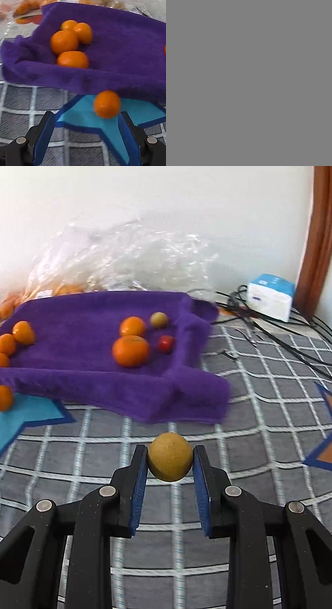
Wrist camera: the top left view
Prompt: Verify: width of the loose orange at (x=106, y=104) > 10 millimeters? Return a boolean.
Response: true

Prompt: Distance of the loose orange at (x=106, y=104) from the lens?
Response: 14.4 centimeters

